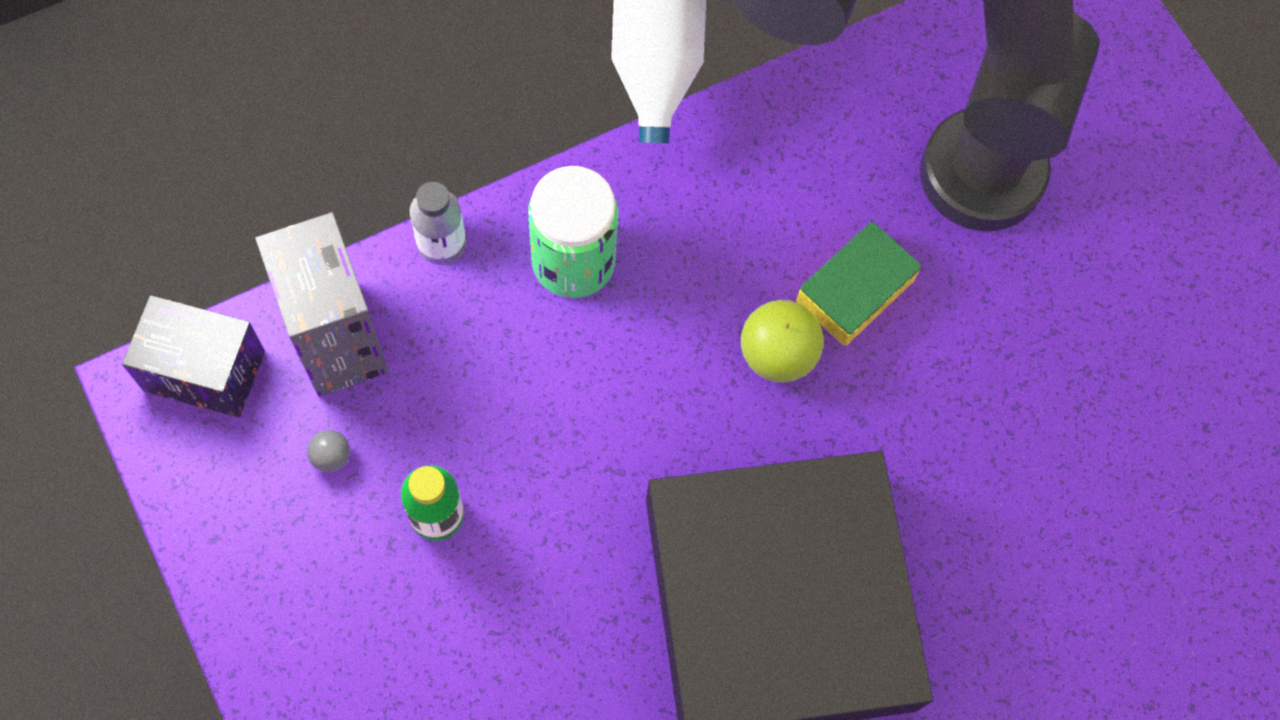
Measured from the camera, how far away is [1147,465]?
149.8cm

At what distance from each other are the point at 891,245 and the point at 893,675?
423 mm

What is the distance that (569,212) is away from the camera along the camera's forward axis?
4.651 feet

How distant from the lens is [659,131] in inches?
59.32

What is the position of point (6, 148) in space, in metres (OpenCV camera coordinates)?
(-0.997, -0.333, 2.468)

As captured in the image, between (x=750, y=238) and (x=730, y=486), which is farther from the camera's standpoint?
(x=750, y=238)

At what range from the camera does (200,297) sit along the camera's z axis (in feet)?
7.857

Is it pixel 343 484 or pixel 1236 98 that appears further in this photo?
pixel 1236 98

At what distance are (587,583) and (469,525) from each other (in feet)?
0.401

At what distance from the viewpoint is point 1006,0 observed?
1269mm

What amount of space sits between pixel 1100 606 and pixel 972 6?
645 mm

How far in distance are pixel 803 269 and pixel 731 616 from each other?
0.377 metres

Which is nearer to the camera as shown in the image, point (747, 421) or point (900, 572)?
point (900, 572)

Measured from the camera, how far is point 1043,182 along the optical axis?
5.110ft

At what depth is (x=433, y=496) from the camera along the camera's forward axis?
4.432 ft

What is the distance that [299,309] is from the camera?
134.6 centimetres

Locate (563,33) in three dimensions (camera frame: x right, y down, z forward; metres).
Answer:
(-0.126, -0.536, 2.577)
